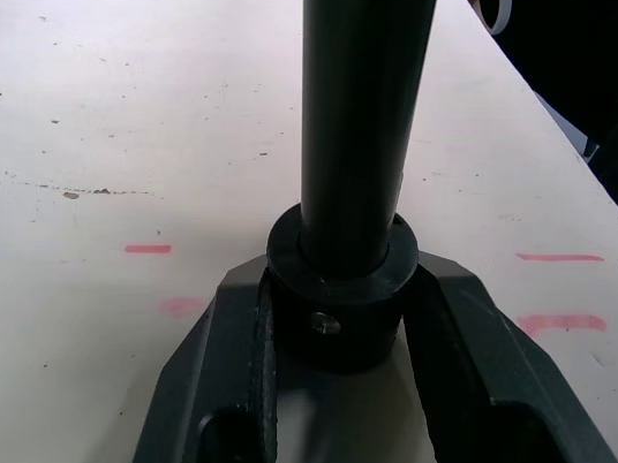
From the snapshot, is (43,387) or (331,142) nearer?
(331,142)

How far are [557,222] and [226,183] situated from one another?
0.304ft

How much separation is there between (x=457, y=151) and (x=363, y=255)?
0.084 m

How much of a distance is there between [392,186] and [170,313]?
0.186 feet

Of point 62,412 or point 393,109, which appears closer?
point 393,109

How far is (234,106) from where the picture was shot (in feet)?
0.494

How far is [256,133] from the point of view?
0.142 meters

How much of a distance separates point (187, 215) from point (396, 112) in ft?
0.234

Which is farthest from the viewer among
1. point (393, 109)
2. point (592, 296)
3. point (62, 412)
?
point (592, 296)

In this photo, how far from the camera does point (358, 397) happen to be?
9.0cm

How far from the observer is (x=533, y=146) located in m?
0.150

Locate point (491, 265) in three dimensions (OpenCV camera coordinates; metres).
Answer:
(0.045, 0.008, 0.113)

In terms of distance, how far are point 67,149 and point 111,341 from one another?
0.069 metres

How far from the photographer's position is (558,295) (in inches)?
4.29

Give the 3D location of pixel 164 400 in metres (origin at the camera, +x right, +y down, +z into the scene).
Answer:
(-0.020, 0.023, 0.060)

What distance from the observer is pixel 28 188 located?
0.389ft

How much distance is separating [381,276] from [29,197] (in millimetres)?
97

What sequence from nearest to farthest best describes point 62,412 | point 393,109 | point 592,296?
point 393,109 → point 62,412 → point 592,296

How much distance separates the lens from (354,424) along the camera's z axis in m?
0.087

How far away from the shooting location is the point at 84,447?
0.255 ft

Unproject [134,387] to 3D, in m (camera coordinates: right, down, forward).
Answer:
(-0.034, 0.030, 0.085)

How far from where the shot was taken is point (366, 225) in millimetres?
71

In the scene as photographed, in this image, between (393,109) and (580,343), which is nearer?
(393,109)
